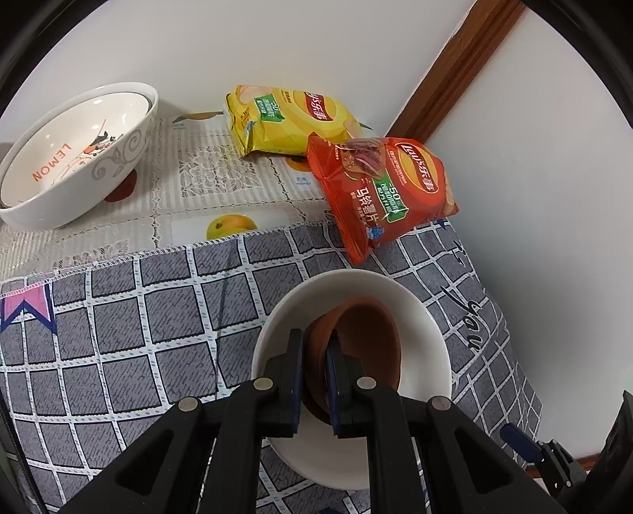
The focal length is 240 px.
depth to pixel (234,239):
6.8 in
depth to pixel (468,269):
11.3 in
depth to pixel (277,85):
10.6 in
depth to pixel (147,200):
6.8 in
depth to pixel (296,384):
3.2 in
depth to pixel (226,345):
5.7 in
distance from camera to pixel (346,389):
3.1 in
